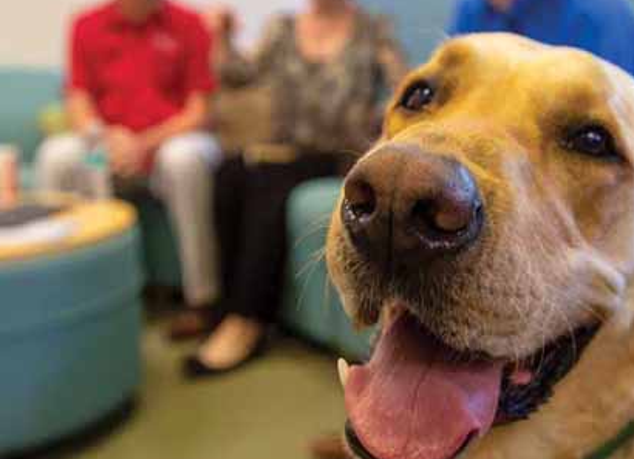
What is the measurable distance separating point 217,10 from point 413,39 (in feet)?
3.71

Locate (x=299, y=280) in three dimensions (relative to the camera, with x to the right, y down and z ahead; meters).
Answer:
(-0.05, 0.16, 2.51)

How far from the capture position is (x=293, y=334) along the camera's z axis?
306 centimetres

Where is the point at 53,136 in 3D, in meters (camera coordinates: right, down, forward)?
(-1.19, -0.42, 3.76)

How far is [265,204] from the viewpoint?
2.85 meters

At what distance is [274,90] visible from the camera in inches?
124

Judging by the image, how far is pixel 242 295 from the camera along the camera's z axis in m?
2.82

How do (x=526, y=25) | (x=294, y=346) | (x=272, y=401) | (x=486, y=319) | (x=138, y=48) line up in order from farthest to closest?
(x=138, y=48)
(x=294, y=346)
(x=272, y=401)
(x=526, y=25)
(x=486, y=319)

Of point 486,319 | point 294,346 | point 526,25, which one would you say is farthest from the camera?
point 294,346

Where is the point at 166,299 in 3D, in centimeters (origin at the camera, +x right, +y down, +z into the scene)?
(-67, 32, 362)

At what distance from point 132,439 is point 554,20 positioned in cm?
159

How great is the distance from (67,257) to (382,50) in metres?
1.53

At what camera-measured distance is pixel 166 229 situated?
3.48 meters

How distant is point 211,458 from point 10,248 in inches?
29.0

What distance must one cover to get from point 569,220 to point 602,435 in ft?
0.76

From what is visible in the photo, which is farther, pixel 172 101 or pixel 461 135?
pixel 172 101

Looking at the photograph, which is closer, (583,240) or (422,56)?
(583,240)

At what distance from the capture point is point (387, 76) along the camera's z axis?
302 cm

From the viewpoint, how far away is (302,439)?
7.18 ft

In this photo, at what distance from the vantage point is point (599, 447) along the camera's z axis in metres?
0.78

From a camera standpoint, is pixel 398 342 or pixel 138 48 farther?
pixel 138 48

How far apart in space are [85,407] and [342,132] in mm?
1423

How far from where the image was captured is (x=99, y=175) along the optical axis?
303 cm
